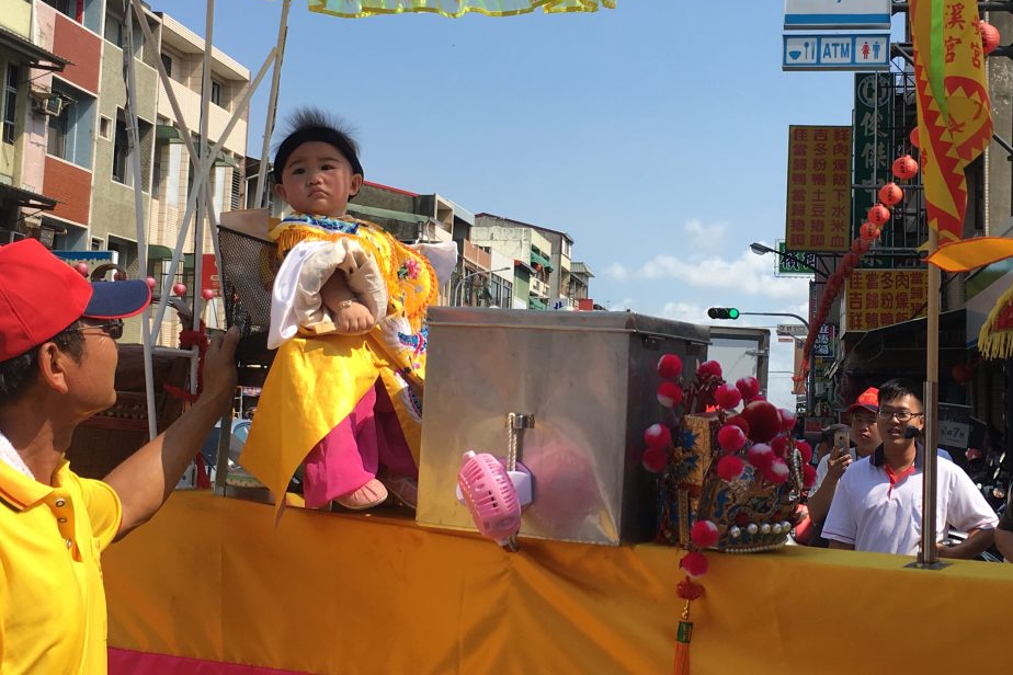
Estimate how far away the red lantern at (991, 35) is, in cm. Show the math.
Endpoints: (983, 20), (989, 55)
Real span ≈ 27.0 cm
Span in the image = √((989 - 983)² + (55 - 20)²) = 36 px
Focal length ≈ 1150 px
Depth = focal length · real span / span in the image = 1150 · 27.0 / 36 = 862.5 cm
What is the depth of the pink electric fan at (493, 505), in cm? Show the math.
Endpoints: (493, 456), (493, 542)
Real span ≈ 21.1 cm
Span in the image = 542 - 456 = 86 px
Depth = focal length · real span / span in the image = 1150 · 21.1 / 86 = 282.2 cm
